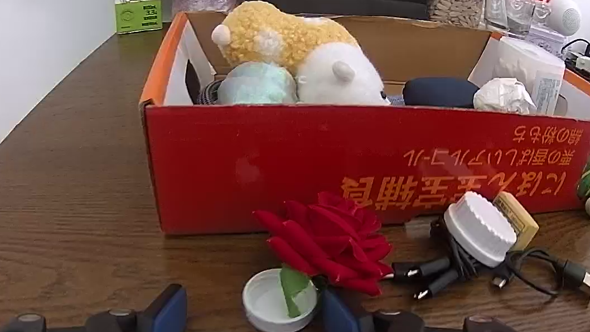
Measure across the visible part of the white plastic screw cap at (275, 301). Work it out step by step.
Real span: about 3.0 cm
Endpoints: (243, 290), (314, 316)
Span in pixels = sqrt((314 - 243)^2 + (316 - 290)^2) = 76 px
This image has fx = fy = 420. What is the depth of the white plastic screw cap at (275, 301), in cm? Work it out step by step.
Distance = focal length * real span / span in pixels = 420 * 3.0 / 76 = 16.6 cm
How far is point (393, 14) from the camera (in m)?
0.56
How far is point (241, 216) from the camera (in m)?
0.20
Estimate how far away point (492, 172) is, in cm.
19.6
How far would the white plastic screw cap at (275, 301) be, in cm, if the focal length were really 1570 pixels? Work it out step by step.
Distance = focal length * real span / span in pixels = 1570 * 3.0 / 76 = 62.0 cm
